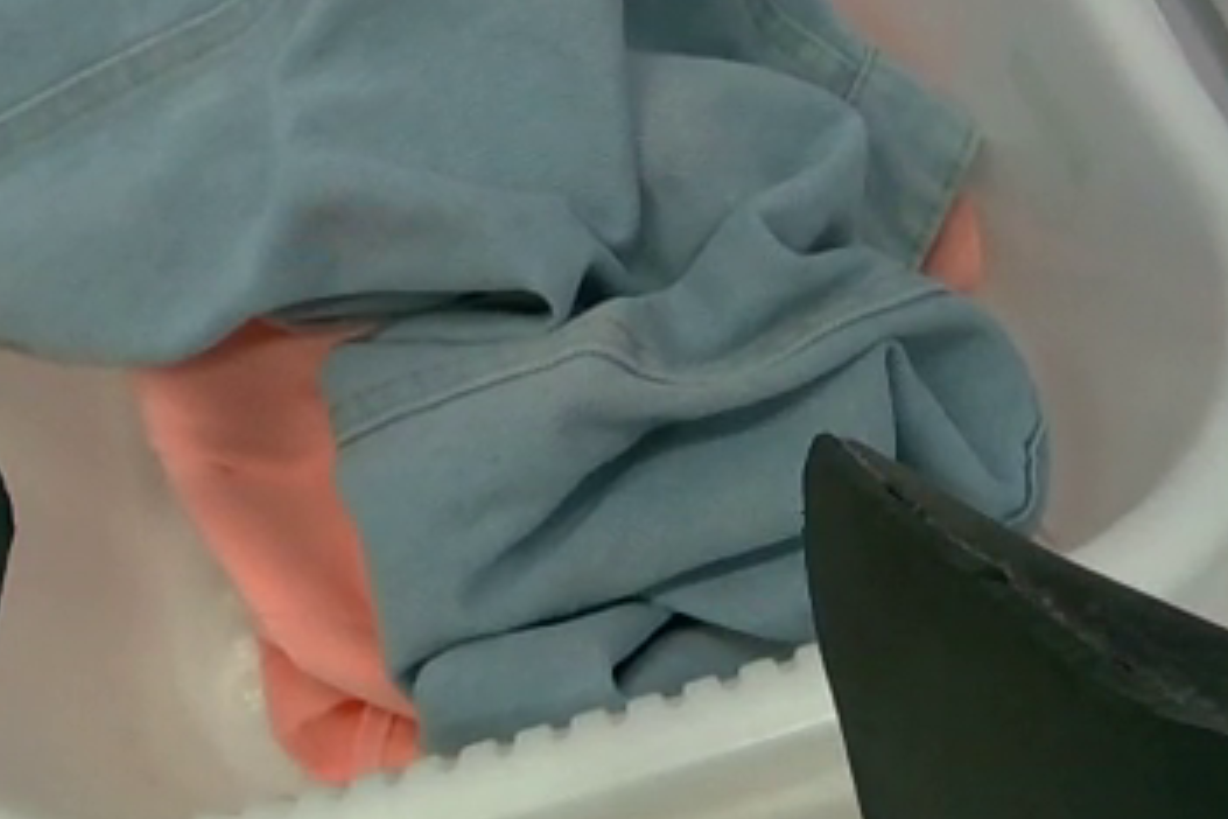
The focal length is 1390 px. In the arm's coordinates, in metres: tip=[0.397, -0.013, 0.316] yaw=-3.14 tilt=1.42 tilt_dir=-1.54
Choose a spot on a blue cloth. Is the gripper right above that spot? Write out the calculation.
Blue cloth: at (484, 96)
Going straight down, the gripper lands at: (596, 769)
Gap right in the picture: about -0.016 m
Gap up in the picture: about 0.161 m
Picture right, in the arm's axes = (cos(yaw), sin(yaw)) = (cos(-3.14), sin(-3.14)) = (-1.000, -0.002)
Picture up, in the arm's axes = (-sin(yaw), cos(yaw)) = (0.002, -1.000)
Move = gap right * picture right + gap up * picture up = -0.016 * (-1.000, -0.002) + 0.161 * (0.002, -1.000) = (0.016, -0.161) m
Target = tip + move = (0.397, -0.013) + (0.016, -0.161) = (0.413, -0.174) m
Length of the move = sqrt(0.016^2 + (-0.161)^2) = 0.162 m
Lined up (within 0.02 m)? 0.162 >= 0.02, so no
